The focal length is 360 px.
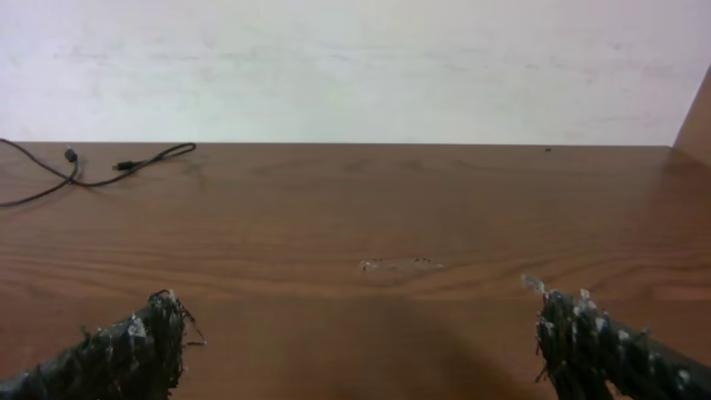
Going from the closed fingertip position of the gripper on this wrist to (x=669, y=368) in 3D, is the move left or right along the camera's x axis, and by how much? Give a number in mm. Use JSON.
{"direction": "right", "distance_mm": 54}

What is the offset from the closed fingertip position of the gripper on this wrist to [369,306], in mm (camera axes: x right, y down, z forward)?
(15, 59, 220)

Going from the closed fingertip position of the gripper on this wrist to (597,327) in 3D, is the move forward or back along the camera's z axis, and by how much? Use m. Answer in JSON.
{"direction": "back", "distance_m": 0.019}

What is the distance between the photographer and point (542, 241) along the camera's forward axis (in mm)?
393

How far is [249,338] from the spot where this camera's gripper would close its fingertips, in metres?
0.222

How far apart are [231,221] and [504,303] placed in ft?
0.987

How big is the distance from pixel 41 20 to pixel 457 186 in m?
0.640

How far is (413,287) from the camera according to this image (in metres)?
0.335

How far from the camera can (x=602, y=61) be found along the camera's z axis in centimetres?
54.0

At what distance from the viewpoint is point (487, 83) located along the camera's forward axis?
557 mm

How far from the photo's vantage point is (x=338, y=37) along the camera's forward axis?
52.3cm

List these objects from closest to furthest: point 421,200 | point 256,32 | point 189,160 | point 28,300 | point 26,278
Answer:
point 28,300
point 26,278
point 421,200
point 256,32
point 189,160

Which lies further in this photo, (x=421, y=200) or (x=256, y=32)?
(x=256, y=32)

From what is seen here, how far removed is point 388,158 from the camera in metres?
0.564

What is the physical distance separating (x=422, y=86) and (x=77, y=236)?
494 mm

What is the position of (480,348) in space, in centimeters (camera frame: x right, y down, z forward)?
(10.0, 11.7, 28.0)

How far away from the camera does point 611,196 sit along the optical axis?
0.474 meters

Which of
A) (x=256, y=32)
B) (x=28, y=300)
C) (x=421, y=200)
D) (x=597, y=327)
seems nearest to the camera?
(x=597, y=327)

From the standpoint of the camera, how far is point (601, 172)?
0.533m

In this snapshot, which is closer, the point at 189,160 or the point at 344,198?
the point at 344,198

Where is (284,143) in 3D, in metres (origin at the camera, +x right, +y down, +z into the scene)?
(-0.113, -0.092, 0.610)

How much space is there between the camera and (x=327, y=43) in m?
0.528

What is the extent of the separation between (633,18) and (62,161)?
0.871 m

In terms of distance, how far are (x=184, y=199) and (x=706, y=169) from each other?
0.757 meters

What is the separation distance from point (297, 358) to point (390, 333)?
0.248 feet

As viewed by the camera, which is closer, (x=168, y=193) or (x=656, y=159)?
(x=168, y=193)

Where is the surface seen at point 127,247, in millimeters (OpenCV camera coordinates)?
(-238, 52, 379)
